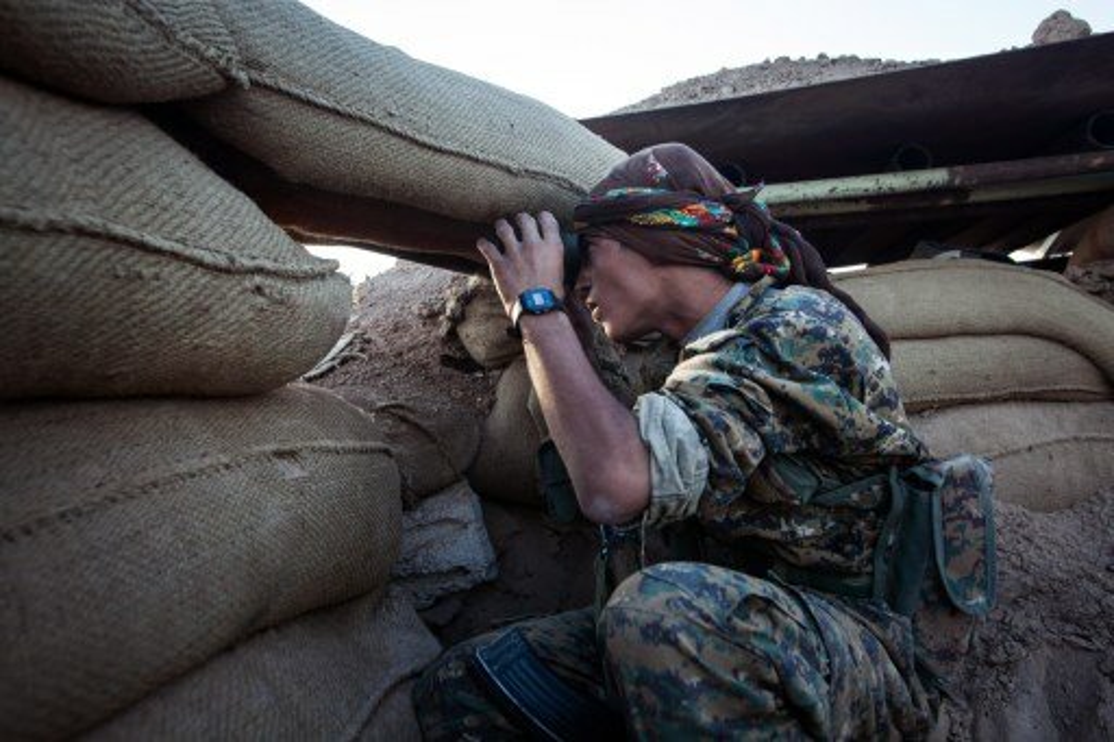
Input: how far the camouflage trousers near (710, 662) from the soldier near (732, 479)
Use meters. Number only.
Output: 0.23
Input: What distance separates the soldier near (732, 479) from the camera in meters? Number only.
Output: 1.15
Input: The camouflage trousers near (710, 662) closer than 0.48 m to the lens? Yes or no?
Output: no
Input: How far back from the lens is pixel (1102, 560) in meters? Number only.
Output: 1.64
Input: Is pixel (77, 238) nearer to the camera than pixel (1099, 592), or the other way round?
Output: pixel (77, 238)
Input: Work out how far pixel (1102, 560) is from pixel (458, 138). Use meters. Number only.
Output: 1.36
